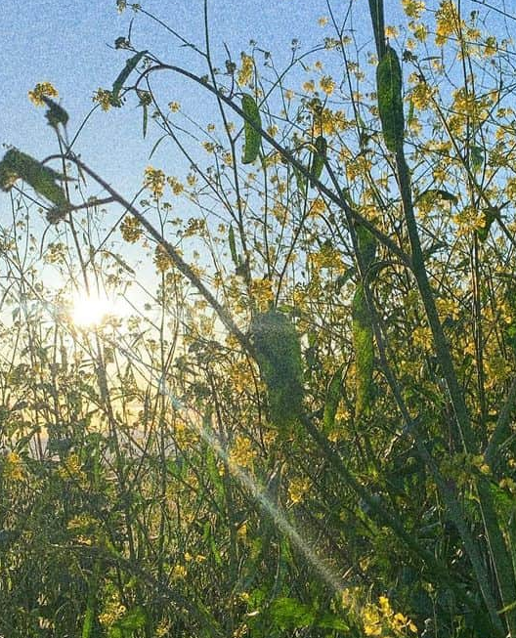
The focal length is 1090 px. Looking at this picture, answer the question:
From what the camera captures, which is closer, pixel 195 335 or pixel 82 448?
pixel 195 335

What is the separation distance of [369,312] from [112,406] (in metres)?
1.56

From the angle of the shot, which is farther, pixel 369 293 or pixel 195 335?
pixel 195 335

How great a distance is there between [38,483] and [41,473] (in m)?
0.30

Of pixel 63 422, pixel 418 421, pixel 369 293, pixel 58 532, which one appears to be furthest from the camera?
pixel 63 422

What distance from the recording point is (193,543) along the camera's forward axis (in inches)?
111

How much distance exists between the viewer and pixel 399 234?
208 cm

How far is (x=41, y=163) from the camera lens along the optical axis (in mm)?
1088

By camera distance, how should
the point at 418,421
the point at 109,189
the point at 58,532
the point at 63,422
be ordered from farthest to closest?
the point at 63,422, the point at 58,532, the point at 418,421, the point at 109,189

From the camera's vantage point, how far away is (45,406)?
303 cm

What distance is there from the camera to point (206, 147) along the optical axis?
10.4ft

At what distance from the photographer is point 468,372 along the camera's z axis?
2.12 meters

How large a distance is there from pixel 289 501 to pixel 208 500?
1.55 ft

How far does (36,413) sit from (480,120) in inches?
66.7

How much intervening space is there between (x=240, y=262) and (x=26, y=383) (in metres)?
1.44

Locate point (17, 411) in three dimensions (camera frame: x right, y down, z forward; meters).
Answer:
(-0.69, 0.27, 3.22)

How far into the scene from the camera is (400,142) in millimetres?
1096

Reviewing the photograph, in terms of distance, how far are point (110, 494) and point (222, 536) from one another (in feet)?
0.97

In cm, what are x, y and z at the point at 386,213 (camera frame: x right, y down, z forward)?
(29, -24, 241)

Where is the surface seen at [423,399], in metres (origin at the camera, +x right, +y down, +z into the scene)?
(0.34, 0.16, 2.21)

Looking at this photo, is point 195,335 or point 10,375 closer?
point 195,335

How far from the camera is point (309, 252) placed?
2.71 m

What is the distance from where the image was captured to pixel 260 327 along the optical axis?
1.07m
